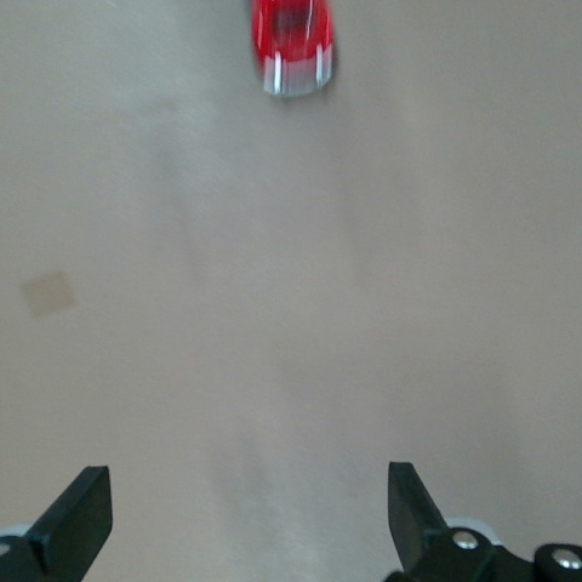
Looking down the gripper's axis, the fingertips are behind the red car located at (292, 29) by 0.125m.
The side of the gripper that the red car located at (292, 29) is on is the right.
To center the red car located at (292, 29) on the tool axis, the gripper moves 0.017m right and 0.207m up.
